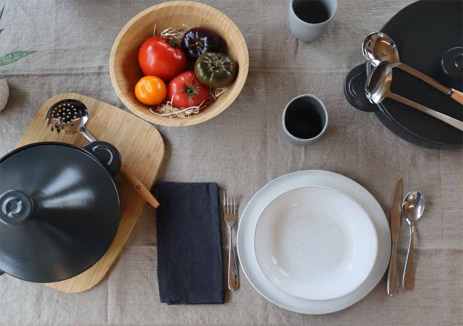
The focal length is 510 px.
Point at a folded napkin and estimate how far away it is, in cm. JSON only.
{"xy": [190, 243], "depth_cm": 95.8}
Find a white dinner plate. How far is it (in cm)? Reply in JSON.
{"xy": [290, 185], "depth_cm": 93.6}
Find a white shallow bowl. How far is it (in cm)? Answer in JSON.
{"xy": [315, 243], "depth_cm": 93.4}
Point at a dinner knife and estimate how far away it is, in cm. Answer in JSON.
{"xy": [394, 234], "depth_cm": 93.4}
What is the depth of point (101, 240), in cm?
84.1
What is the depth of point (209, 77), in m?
0.89
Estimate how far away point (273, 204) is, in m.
0.91
